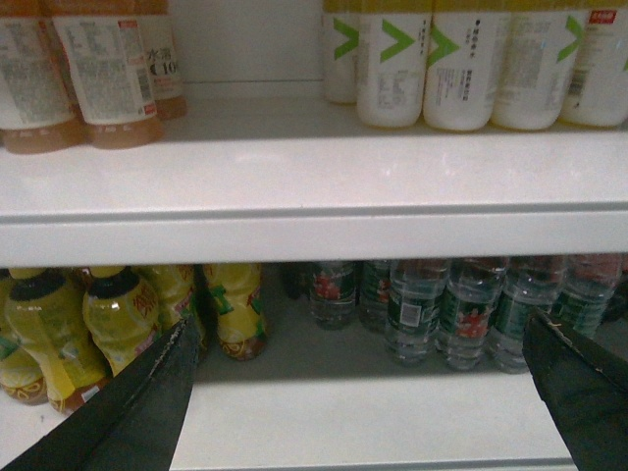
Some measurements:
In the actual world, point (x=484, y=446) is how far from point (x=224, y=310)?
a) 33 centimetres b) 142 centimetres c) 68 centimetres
a)
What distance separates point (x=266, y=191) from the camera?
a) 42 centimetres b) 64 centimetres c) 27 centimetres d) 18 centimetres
c)
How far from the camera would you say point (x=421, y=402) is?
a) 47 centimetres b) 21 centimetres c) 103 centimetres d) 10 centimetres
a)
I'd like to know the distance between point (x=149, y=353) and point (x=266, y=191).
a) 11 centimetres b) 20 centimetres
b)
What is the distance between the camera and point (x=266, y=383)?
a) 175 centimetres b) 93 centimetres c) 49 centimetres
c)
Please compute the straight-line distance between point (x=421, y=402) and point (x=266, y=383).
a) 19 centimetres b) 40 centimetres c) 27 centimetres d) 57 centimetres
a)
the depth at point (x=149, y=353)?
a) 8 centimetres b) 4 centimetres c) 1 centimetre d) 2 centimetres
a)
